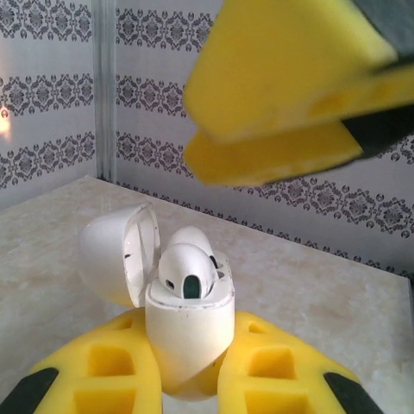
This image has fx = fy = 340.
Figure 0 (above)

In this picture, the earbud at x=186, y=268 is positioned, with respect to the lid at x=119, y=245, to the right.
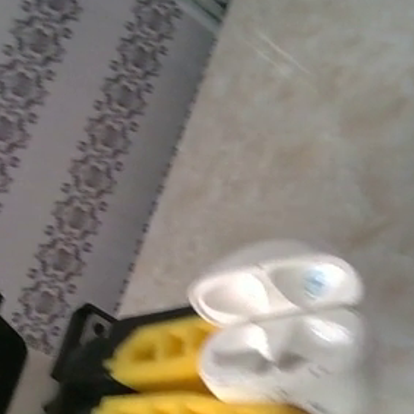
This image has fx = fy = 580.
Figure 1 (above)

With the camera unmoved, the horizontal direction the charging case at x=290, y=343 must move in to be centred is left.
